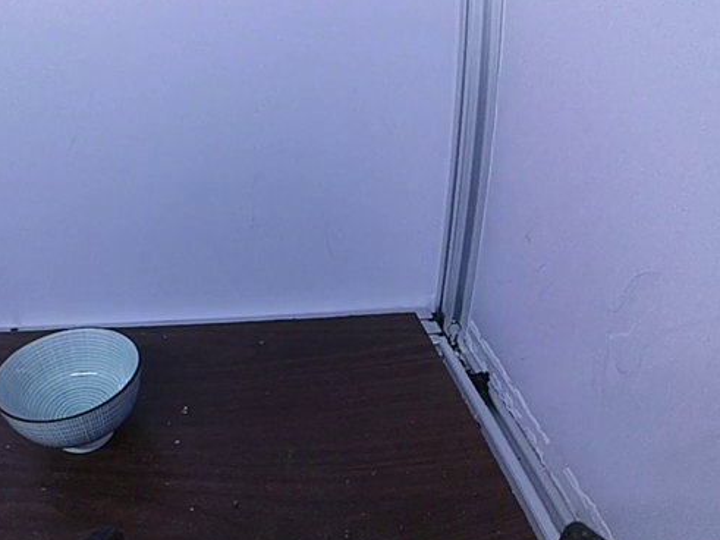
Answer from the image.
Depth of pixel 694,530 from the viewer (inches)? 8.2 in
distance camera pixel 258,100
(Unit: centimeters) 42.7 cm
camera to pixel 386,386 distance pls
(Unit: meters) 0.395 m
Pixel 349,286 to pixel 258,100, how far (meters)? 0.209 m
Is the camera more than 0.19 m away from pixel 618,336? Yes
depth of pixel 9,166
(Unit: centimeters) 39.5 cm
